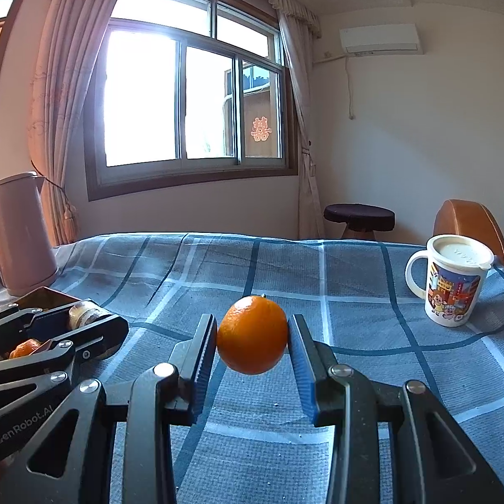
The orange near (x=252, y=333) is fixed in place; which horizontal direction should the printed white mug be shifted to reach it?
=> left
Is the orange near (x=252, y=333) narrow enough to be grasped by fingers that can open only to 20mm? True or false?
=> false
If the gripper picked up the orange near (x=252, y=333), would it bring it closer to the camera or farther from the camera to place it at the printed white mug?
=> farther
